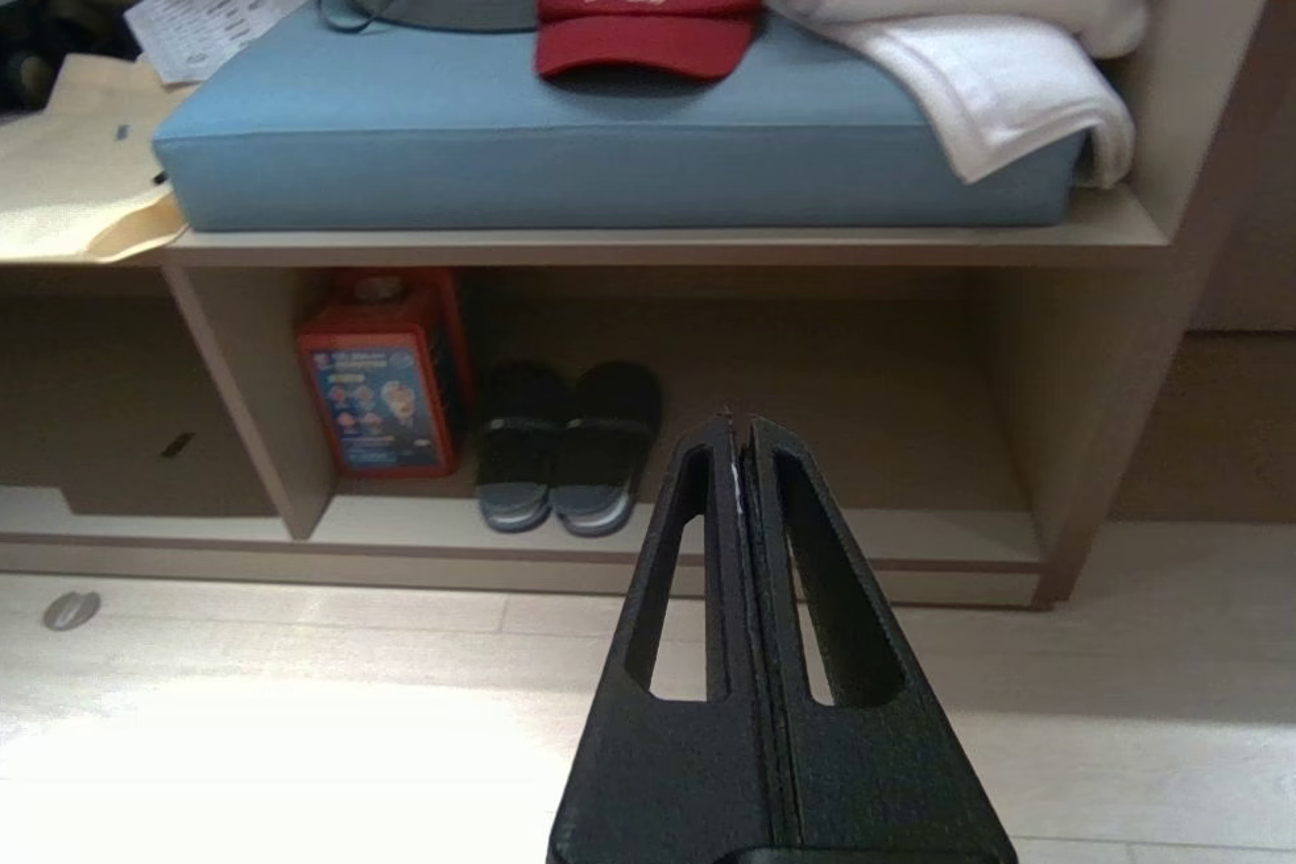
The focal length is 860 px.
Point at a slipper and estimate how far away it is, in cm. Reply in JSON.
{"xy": [611, 434], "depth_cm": 99.8}
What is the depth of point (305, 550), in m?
0.95
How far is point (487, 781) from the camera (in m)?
0.81
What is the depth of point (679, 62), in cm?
63.3
